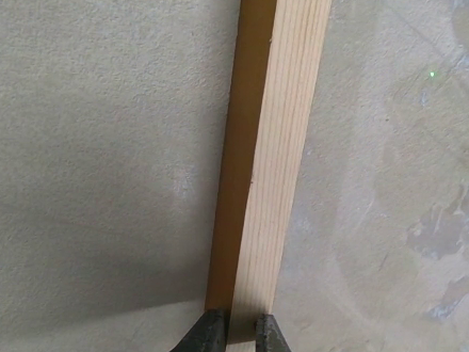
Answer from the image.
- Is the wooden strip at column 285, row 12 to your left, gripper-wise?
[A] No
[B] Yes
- A
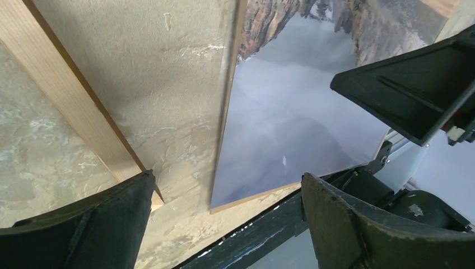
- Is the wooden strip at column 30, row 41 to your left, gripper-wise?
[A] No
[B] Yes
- B
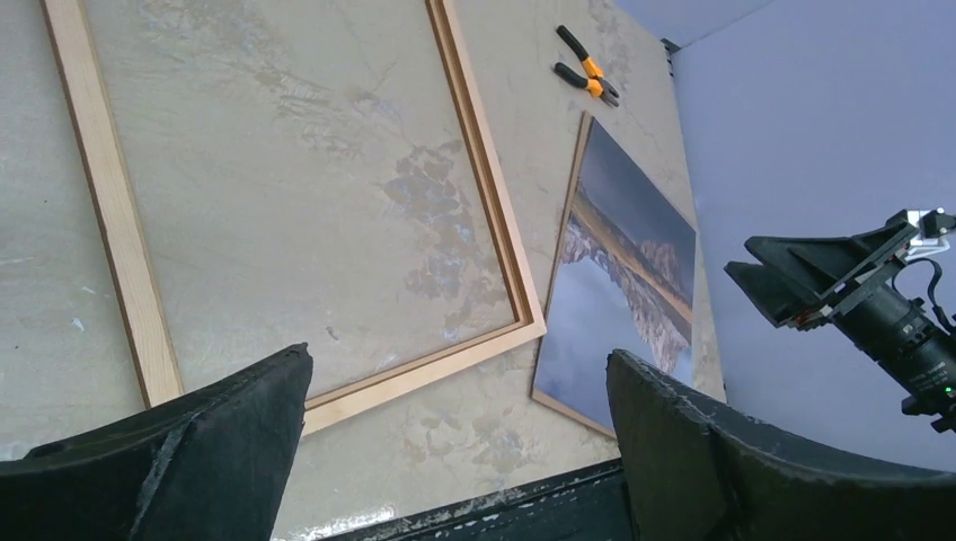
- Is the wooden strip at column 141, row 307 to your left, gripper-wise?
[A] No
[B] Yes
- B
